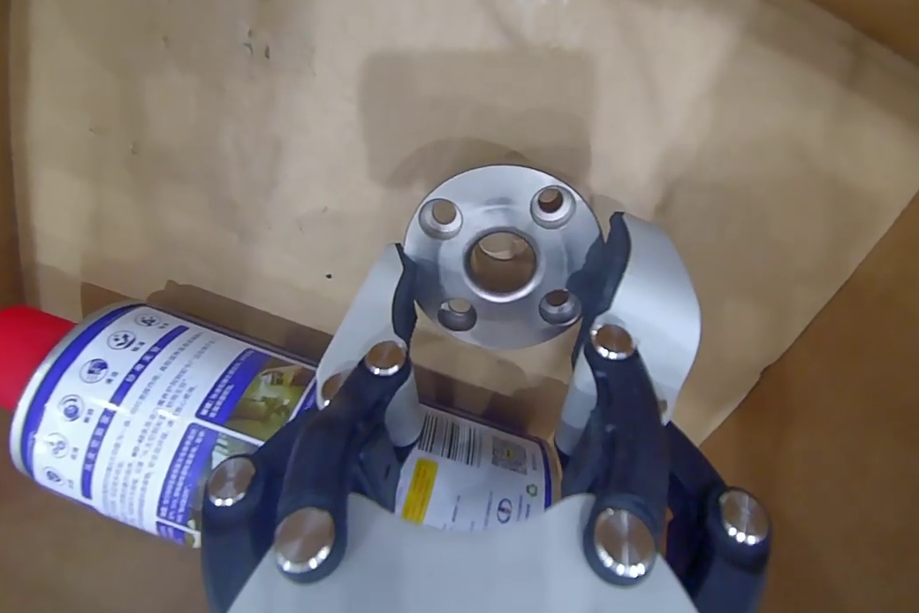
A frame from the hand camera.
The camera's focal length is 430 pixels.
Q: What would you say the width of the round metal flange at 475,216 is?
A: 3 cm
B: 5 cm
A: B
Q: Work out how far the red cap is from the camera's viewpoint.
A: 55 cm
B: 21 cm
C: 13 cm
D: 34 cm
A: C
